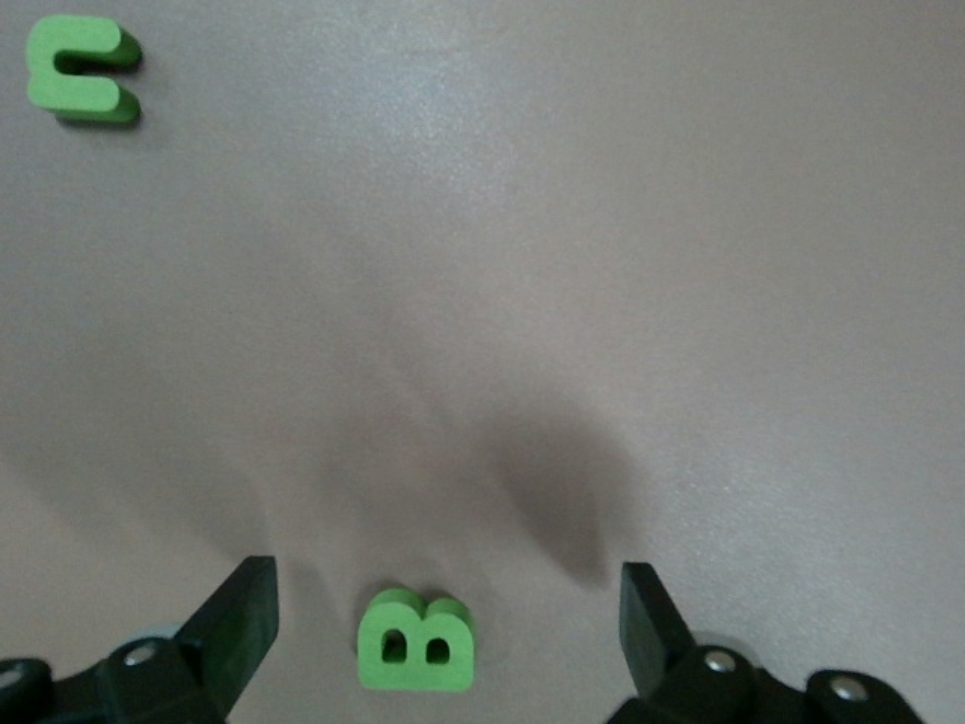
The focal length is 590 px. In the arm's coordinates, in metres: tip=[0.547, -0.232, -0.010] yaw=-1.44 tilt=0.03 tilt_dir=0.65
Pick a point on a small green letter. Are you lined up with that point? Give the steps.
Small green letter: pixel (416, 647)
Spot straight below the gripper: (450, 589)
Offset right in the image: about -0.009 m
Offset up in the image: about -0.013 m
Image right, in the arm's axes = (cos(yaw), sin(yaw)) = (cos(-1.44), sin(-1.44)) = (0.130, -0.991)
Image up, in the arm's axes = (-sin(yaw), cos(yaw)) = (0.991, 0.130)
Move = offset right * image right + offset up * image up = -0.009 * (0.130, -0.991) + (-0.013) * (0.991, 0.130) = (-0.014, 0.007) m
Target = tip + move = (0.547, -0.232) + (-0.014, 0.007) = (0.533, -0.225) m
Distance to move = sqrt((-0.014)^2 + 0.007^2) = 0.016 m
Lined up (within 0.02 m)? 0.016 < 0.02, so yes
